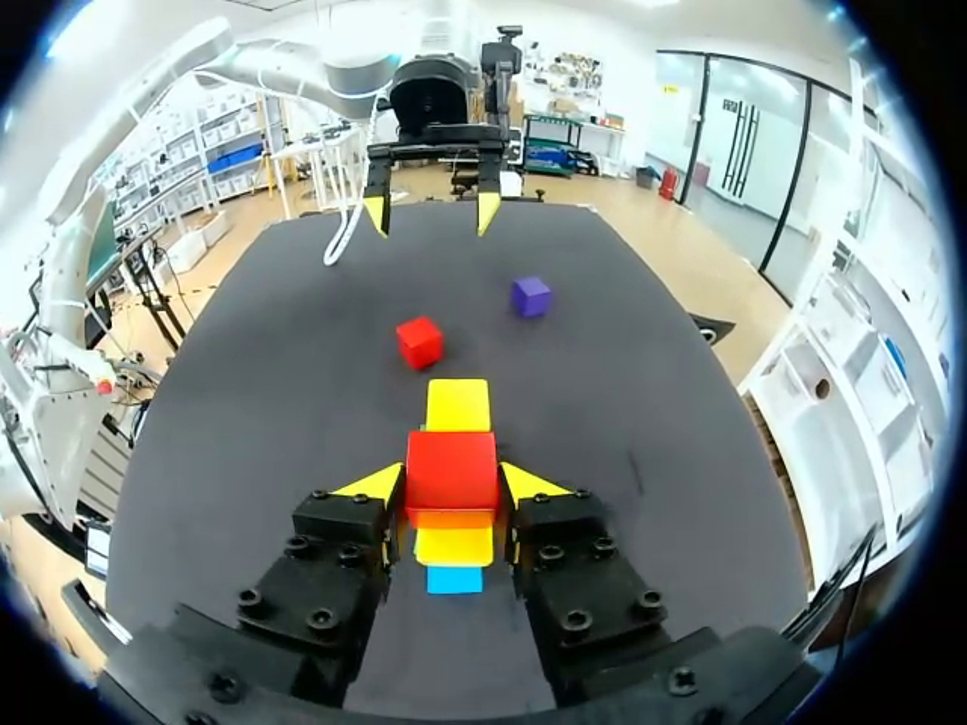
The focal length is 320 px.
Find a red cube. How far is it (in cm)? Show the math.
Position in the image: (420, 339)
Opposite edges: (414, 321), (428, 364)
Size in the image = √((428 - 414)² + (364 - 321)²) = 45 px
True size ≈ 4.0 cm
Distance = focal length × true size / size in the image = 320 × 4.0 / 45 = 28.4 cm
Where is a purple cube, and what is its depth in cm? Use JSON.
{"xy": [529, 295], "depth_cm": 31.8}
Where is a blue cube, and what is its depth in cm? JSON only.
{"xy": [444, 580], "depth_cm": 14.1}
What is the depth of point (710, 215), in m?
2.902
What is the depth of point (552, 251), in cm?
44.0
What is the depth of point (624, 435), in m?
0.237
